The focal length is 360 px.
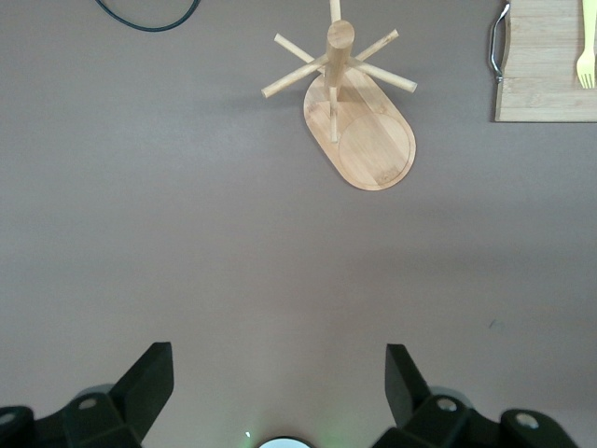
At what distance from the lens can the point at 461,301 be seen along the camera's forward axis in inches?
25.77

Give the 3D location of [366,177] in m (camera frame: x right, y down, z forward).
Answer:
(0.110, -0.085, 0.615)

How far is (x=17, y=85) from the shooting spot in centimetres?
62.4

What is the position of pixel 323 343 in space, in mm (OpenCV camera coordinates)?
(41, 219, 682)

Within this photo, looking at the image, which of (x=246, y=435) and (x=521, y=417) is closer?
(x=521, y=417)

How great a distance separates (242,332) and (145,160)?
0.362m

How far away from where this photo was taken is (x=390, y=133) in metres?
0.600

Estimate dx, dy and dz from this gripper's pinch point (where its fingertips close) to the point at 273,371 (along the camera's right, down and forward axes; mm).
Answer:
(-43, 216, 534)

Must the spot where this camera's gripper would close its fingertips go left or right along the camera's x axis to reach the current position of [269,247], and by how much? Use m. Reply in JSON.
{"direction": "left", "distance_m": 0.048}

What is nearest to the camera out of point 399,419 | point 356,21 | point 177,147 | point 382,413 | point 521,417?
point 521,417

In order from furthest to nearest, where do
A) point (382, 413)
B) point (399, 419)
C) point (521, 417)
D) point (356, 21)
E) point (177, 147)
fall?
point (382, 413)
point (177, 147)
point (356, 21)
point (399, 419)
point (521, 417)

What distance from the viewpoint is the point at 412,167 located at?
2.024 ft

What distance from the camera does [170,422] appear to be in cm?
72.9

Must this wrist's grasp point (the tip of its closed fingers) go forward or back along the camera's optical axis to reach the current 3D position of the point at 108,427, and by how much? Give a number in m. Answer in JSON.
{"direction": "back", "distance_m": 0.071}

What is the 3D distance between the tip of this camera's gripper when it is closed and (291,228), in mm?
486

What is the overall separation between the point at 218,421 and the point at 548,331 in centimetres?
65.4

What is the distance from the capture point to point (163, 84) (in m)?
0.612

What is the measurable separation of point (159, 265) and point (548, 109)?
0.717 metres

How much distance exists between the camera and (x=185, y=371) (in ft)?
2.317

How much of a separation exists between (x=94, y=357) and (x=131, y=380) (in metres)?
0.718

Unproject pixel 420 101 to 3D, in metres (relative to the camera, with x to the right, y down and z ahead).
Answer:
(0.197, -0.210, 0.597)

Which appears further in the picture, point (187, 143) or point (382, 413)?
point (382, 413)

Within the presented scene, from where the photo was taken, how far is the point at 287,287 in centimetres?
66.6

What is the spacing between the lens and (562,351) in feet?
2.170

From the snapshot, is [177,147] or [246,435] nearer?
[177,147]

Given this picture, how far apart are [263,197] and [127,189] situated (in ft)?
0.810

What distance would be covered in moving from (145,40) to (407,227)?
1.796ft
